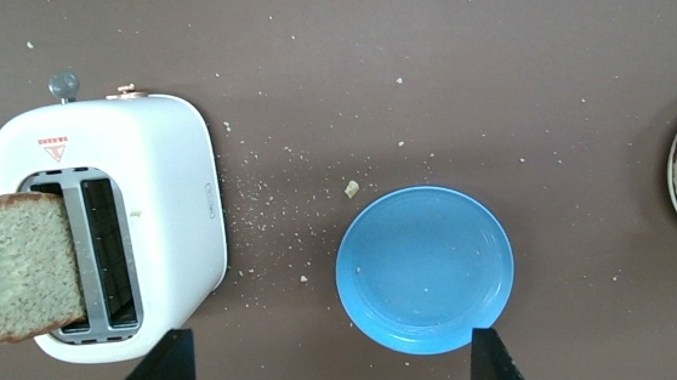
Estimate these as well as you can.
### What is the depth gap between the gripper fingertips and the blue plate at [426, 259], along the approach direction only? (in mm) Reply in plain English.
Along the gripper's pointing direction, the blue plate at [426, 259] lies ahead of the fingertips by 371 millimetres.

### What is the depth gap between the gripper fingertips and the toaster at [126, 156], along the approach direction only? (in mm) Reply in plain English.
Along the gripper's pointing direction, the toaster at [126, 156] lies ahead of the fingertips by 211 millimetres.

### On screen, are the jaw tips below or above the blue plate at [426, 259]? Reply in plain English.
The jaw tips appear below the blue plate at [426, 259] in the image.

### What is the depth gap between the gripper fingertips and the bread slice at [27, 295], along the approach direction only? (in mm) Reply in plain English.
Along the gripper's pointing direction, the bread slice at [27, 295] lies ahead of the fingertips by 178 millimetres.

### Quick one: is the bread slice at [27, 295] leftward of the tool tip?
Yes.

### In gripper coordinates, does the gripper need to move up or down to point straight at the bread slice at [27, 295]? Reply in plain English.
For pointing at the bread slice at [27, 295], the required vertical shift in the gripper frame is down.

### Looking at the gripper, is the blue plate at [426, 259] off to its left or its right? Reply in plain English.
The blue plate at [426, 259] is positioned to the gripper's right.

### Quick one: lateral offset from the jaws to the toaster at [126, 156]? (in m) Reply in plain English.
Taken left-right from the claw, the toaster at [126, 156] is located 0.179 metres to the left.

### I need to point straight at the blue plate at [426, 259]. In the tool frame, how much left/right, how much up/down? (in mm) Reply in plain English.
To center the blue plate at [426, 259] on the tool axis, the gripper moves 81 millimetres to the right and 84 millimetres down.

